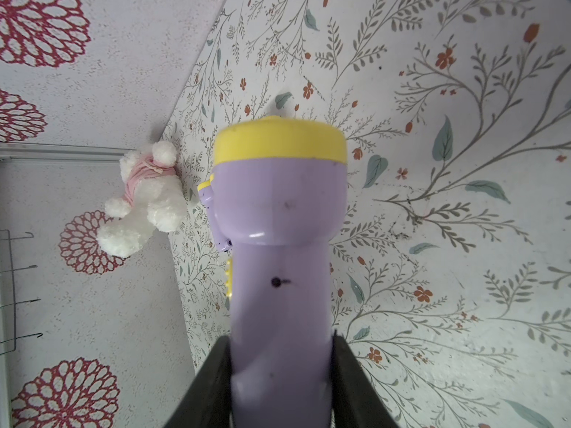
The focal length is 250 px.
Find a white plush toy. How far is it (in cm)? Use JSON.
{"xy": [150, 207], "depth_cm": 48.1}
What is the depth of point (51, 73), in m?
0.477
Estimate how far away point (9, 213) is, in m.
0.589
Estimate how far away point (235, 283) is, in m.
0.082
